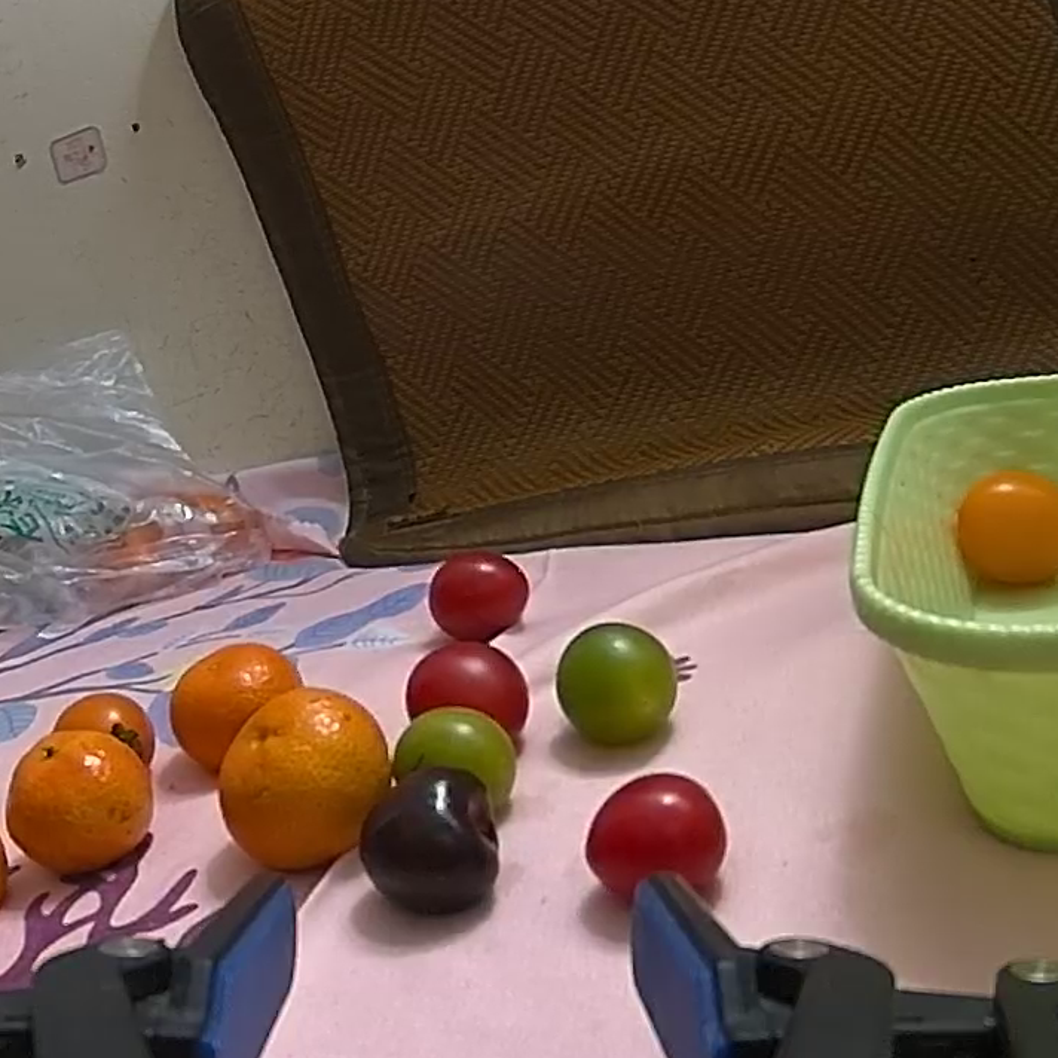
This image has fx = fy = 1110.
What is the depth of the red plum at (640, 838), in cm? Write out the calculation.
Physical span ≈ 2.7 cm
Opposite edges: (584, 849), (725, 824)
Span in the image = √((725 − 584)² + (849 − 824)²) = 143 px
Distance from the camera = focal length × physical span ÷ span in the image = 1110 × 2.7 ÷ 143 = 21.0 cm
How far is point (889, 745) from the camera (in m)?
0.232
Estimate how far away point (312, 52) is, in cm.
43.8
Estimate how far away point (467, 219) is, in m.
0.452
